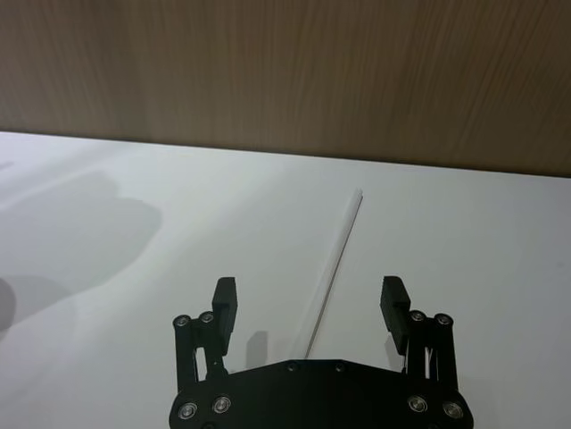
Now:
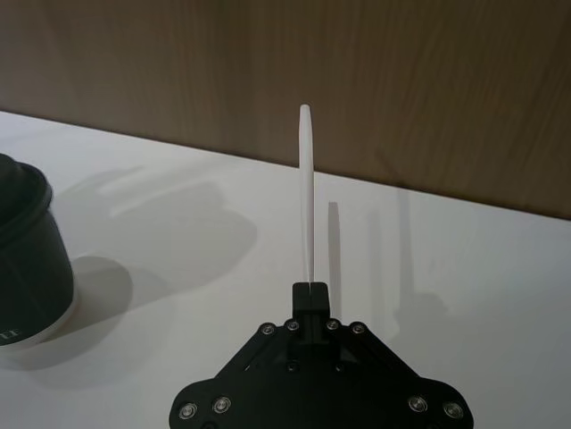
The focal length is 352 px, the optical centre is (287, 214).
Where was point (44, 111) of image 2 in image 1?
out of view
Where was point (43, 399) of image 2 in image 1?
out of view
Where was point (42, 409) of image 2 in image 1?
out of view
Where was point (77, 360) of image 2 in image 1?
out of view
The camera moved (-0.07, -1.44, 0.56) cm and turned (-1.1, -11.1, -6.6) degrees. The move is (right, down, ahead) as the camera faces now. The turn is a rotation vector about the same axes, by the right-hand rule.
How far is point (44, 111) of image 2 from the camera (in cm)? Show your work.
In image 1: out of view, so can't triangulate
Depth ≈ 44.6 cm
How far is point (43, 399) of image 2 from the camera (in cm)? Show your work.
In image 1: out of view, so can't triangulate
Depth ≈ 19.7 cm
